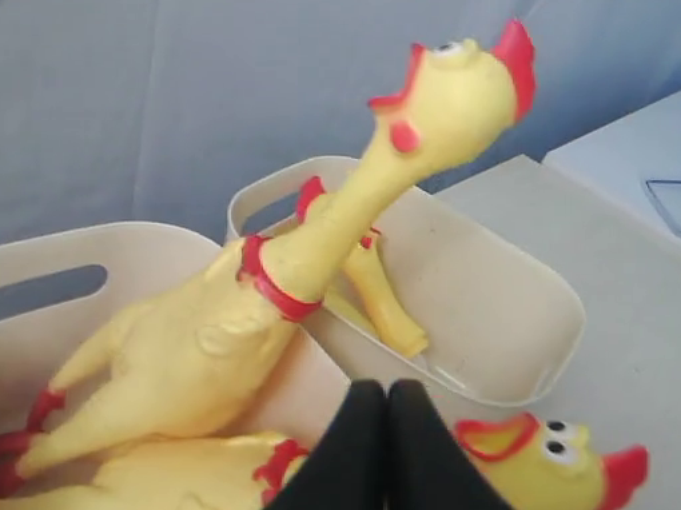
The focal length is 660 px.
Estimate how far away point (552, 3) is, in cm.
100.0
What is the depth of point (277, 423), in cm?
38.3
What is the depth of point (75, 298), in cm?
44.2
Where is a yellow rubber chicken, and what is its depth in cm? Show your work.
Location: (188, 354)
Edges: (70, 460), (532, 45)
Size in pixels = sqrt((532 - 70)^2 + (460 - 45)^2) = 621 px
Physical size ≈ 30.6 cm
Distance from the camera = focal length * physical size / size in pixels = 660 * 30.6 / 621 = 32.5 cm
